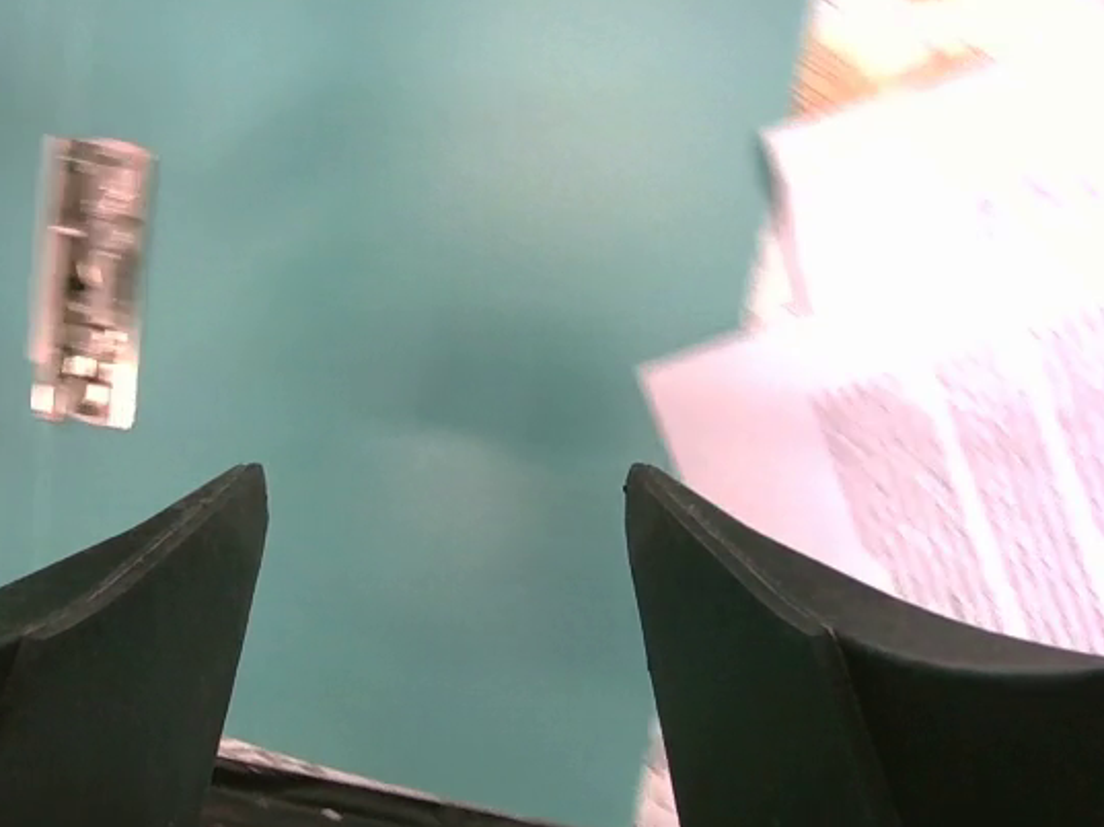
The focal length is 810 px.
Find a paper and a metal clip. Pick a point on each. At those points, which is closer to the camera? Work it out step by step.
Paper: pixel (932, 459), depth ≈ 23.5 cm
Metal clip: pixel (95, 177), depth ≈ 27.9 cm
Compare the depths: 23.5 < 27.9
Closer to the camera: paper
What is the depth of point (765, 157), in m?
0.234
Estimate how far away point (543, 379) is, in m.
0.257
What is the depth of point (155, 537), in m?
0.104
